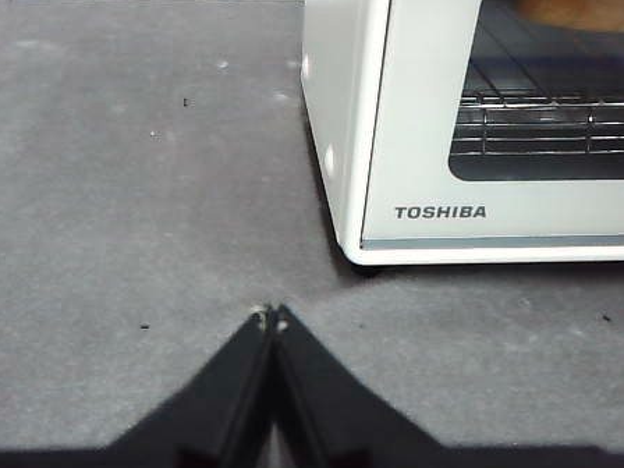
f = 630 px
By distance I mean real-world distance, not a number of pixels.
### How far apart, point to point, are the spot at pixel x=300, y=282 and the spot at pixel x=91, y=399?
It's about 0.111 meters.

### Give the 3D distance separating the spot at pixel x=52, y=460 and the spot at pixel x=209, y=151.
They're about 0.366 meters apart.

### Depth ordering question: the spot at pixel x=383, y=215 in front of the spot at pixel x=52, y=460 relative to the camera? True or false?
False.

### Quick one: depth of the spot at pixel x=401, y=25?
It's about 0.230 meters away.

### What's the distance from my viewpoint to the spot at pixel x=209, y=151?
0.411 meters or so.

